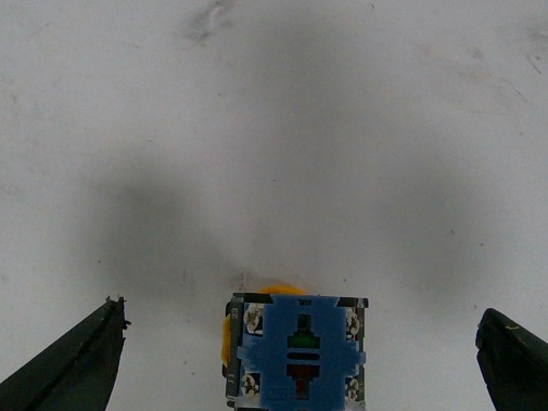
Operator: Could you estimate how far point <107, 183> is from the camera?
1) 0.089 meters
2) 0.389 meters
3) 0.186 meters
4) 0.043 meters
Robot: 3) 0.186 meters
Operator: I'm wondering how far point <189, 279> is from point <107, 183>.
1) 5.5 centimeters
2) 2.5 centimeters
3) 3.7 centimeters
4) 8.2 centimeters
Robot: 1) 5.5 centimeters
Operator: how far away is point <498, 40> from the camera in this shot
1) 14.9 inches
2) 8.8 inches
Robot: 2) 8.8 inches
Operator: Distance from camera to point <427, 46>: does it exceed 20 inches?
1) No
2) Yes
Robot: 1) No
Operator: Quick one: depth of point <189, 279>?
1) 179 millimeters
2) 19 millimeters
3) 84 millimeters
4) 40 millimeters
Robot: 1) 179 millimeters
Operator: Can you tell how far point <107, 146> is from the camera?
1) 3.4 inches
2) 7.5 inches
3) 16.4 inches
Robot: 2) 7.5 inches
